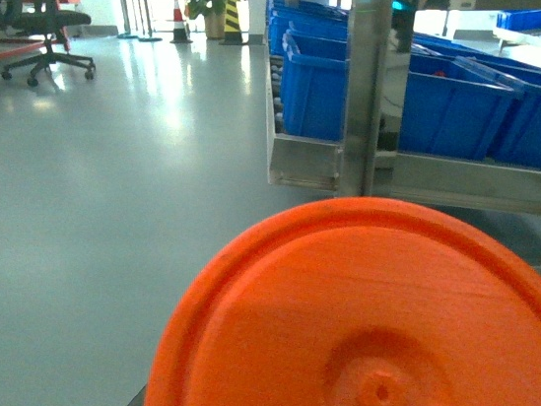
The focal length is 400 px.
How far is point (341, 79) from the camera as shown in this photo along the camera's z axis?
76.6cm

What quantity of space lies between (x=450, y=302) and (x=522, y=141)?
96.2 centimetres

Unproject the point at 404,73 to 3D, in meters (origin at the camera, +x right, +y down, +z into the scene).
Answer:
(0.212, -0.205, 0.619)

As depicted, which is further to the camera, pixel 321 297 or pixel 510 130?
pixel 510 130

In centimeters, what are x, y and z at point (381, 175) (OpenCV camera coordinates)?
(20.1, -4.9, 70.7)

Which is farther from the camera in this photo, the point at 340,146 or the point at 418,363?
the point at 340,146

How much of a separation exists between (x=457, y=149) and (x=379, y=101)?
1.072 ft

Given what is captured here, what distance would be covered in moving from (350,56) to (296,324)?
0.660 metres

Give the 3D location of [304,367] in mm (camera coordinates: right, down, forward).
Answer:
(6, 32, 75)

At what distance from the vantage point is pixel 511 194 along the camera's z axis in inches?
33.96

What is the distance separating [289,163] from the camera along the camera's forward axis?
0.811 m

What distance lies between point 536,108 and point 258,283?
961mm

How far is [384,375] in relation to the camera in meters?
0.073

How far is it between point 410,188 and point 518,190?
0.250 m

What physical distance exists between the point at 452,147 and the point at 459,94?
0.120m

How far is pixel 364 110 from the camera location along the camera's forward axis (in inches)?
27.48

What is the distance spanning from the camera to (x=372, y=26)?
2.063 ft

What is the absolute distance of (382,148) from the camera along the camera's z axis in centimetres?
68.2

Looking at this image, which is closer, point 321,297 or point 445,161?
point 321,297

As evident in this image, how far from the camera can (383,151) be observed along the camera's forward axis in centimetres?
68.3

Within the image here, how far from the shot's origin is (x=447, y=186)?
2.783 ft
